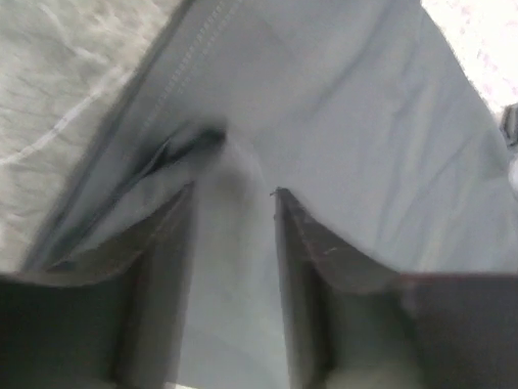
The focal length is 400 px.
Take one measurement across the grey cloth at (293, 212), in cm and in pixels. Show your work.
Physical size ≈ 30.2 cm
Endpoints: (179, 364), (435, 26)
Size in the image = √((435 − 179)² + (364 − 26)²) = 424 px
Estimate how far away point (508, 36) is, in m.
0.385
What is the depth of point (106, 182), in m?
0.189
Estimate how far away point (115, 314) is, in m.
0.083
